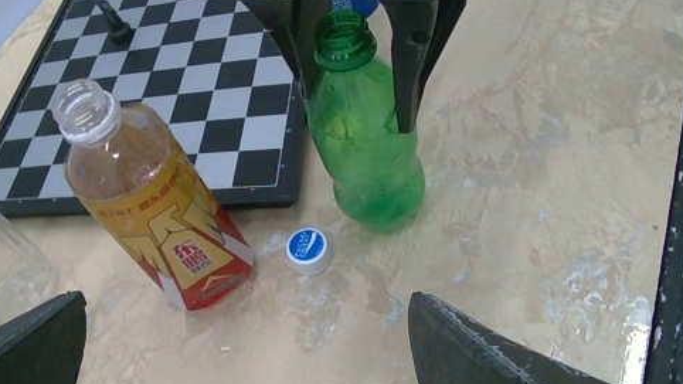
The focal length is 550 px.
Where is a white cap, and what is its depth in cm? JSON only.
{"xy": [309, 251], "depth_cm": 38.1}
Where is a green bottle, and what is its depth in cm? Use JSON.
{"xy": [371, 160], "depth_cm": 32.0}
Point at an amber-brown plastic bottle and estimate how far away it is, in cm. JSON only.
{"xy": [129, 170], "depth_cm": 28.1}
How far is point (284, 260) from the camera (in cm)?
40.0
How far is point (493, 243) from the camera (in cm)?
36.5
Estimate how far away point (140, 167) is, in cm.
28.3
